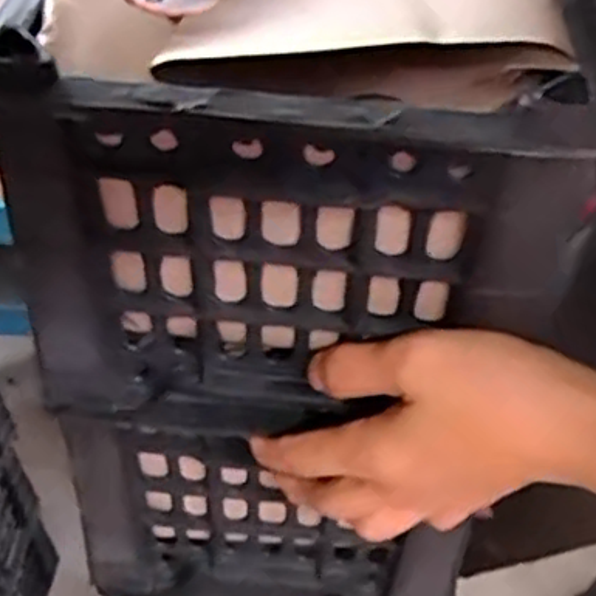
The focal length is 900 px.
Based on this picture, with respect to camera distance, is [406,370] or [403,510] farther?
[403,510]

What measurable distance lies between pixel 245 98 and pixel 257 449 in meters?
0.17

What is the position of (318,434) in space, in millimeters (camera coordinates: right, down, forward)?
(8, 54, 358)

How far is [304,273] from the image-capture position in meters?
0.34

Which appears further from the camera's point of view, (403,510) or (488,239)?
(403,510)

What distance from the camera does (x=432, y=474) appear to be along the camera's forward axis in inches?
12.83

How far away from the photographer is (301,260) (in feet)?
1.08

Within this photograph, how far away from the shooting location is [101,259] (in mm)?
335

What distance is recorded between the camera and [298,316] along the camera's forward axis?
351 mm

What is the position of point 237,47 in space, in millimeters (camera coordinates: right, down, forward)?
(-20, -84, 302)

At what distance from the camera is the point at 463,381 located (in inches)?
12.53

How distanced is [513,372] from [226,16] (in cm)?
16.5

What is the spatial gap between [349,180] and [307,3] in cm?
8.0

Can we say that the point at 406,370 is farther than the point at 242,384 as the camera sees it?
No

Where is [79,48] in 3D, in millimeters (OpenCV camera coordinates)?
(-73, -83, 300)

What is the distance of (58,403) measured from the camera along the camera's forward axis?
389mm

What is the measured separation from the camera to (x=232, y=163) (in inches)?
11.78

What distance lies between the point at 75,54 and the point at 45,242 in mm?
68

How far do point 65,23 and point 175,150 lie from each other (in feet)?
0.19

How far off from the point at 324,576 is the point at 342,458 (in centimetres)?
16.8

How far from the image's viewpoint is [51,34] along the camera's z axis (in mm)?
292
